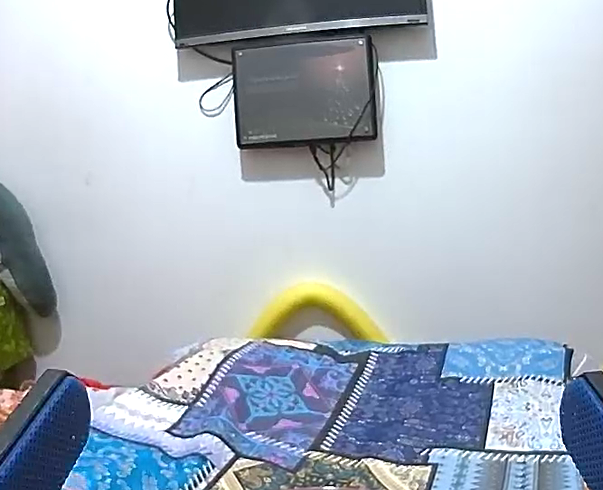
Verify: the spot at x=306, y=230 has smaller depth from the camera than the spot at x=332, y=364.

Nope.

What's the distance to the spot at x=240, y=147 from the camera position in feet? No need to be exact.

Its depth is about 5 feet.

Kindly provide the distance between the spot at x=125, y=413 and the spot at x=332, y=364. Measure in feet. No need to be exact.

~1 foot

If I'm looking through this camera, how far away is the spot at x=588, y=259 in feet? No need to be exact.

The camera is 5 feet from the spot at x=588, y=259.

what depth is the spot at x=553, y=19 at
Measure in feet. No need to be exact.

It's 5 feet away.

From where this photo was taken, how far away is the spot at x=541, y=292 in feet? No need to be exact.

It's roughly 5 feet from the lens.

